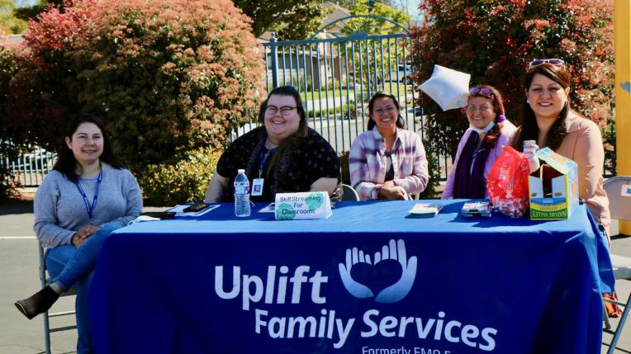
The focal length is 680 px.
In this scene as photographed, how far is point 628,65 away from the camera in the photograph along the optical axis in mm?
6891

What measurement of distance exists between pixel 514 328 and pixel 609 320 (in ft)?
6.11

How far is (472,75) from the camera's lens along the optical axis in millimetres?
8492

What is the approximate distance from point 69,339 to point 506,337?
10.4 feet

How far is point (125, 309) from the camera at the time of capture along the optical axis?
347 centimetres

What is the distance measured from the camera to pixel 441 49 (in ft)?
29.0

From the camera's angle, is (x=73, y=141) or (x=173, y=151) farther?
(x=173, y=151)

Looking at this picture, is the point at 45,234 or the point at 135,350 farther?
the point at 45,234

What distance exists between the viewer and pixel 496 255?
3109mm

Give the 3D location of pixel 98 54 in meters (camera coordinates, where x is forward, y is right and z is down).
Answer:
(10.12, -3.25, -1.83)

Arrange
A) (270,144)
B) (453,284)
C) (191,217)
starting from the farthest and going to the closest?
(270,144) > (191,217) > (453,284)

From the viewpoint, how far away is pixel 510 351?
3146 millimetres

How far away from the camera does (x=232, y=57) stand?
10.5m

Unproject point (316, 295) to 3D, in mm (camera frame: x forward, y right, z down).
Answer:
(3328, 6, 582)

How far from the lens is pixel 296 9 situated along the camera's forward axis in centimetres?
2503

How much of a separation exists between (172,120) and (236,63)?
1.37m

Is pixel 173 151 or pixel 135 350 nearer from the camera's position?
pixel 135 350

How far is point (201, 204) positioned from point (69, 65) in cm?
753

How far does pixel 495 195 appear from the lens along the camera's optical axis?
3.55m

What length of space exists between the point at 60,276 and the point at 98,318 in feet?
2.50

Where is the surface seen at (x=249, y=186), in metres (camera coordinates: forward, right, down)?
(4.60, -0.45, 0.06)

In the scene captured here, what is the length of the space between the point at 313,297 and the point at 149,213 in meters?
1.35

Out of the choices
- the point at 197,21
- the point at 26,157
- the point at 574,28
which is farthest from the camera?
the point at 26,157
